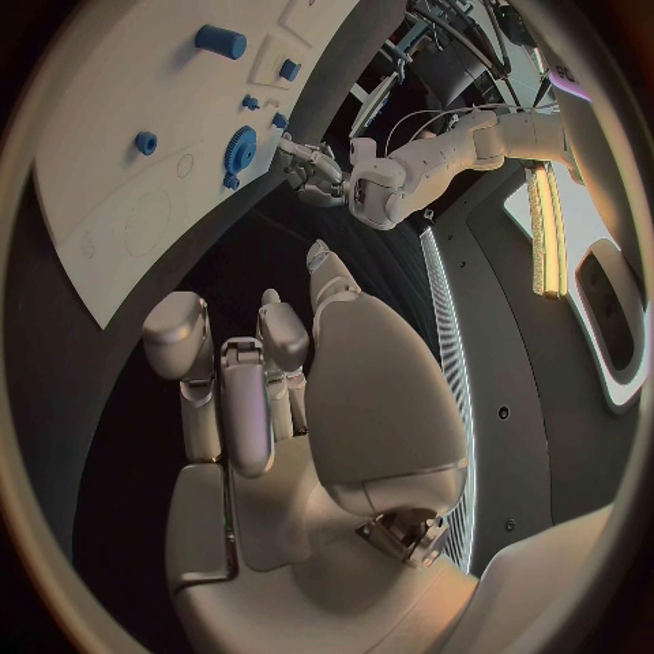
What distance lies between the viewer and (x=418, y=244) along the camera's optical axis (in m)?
2.567

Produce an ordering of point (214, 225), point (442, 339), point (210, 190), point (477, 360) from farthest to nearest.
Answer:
point (442, 339) > point (477, 360) > point (214, 225) > point (210, 190)

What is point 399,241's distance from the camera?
1900 mm

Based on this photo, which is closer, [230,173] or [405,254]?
[230,173]

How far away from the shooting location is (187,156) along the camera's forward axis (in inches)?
5.09

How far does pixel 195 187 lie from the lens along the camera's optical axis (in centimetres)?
17.3

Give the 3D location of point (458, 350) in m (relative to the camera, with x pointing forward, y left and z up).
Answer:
(1.404, -1.242, -0.177)

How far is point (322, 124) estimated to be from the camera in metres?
0.468

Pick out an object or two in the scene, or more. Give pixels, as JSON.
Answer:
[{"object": "board", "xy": [124, 164]}]

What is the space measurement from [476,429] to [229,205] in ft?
5.455

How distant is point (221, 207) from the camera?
283mm

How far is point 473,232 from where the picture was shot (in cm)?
173.6

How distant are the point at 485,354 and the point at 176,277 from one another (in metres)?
1.858

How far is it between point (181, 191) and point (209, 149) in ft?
0.167

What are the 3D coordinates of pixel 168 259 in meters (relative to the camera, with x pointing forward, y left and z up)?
(0.207, 0.224, 0.078)

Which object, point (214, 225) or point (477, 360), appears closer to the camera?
point (214, 225)

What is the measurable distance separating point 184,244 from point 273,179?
1.003 ft

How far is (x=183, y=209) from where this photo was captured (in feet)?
0.572
